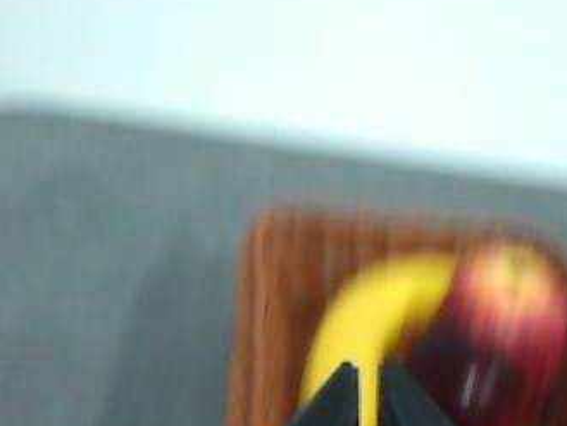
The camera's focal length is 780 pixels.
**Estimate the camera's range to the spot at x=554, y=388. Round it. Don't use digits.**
Forty centimetres

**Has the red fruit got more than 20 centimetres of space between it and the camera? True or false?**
True

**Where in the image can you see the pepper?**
No pepper in this image

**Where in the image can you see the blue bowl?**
Not found

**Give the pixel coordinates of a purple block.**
Not found

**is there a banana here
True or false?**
True

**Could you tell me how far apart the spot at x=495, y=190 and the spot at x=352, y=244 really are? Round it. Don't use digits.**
Thirty-two centimetres

